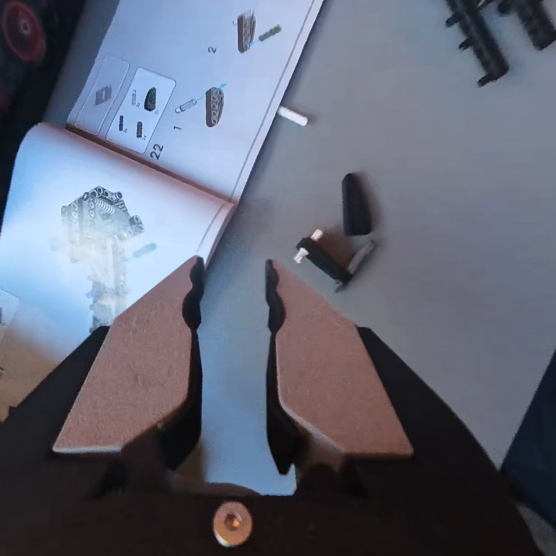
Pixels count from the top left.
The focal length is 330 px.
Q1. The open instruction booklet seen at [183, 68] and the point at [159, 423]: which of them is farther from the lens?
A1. The open instruction booklet seen at [183, 68], I'd say.

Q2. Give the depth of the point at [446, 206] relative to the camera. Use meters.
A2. Estimated at 0.235 m.

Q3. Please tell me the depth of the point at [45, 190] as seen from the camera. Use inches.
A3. Somewhere near 7.1 in.

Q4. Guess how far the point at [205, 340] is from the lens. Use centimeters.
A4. Around 21.3 cm.

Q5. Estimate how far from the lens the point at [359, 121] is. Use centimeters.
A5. Approximately 23.2 cm.

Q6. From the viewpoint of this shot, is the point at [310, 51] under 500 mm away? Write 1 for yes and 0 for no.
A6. 1

